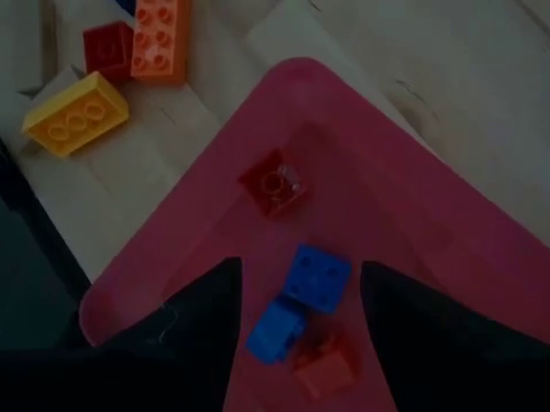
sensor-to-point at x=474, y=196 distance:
21.8 cm.
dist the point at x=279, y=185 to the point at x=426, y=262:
10.0 cm.
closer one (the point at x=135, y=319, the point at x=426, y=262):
The point at x=426, y=262.
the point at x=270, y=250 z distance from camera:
24.4 cm.
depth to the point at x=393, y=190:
22.9 cm.
